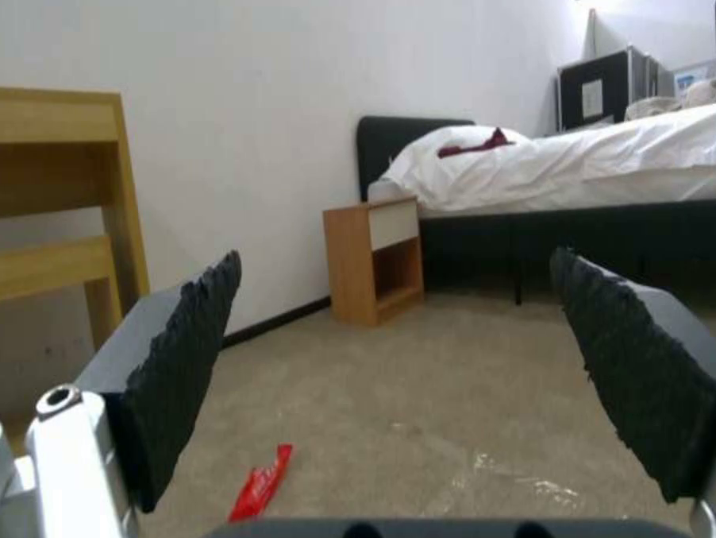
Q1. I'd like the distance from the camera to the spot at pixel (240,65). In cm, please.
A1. 185.3cm

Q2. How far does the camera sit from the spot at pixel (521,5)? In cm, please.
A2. 378.2cm

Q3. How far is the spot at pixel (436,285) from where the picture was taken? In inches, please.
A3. 92.4in

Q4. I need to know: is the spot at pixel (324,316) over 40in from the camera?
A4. yes

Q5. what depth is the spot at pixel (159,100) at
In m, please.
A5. 1.623m

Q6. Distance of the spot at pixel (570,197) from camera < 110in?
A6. yes

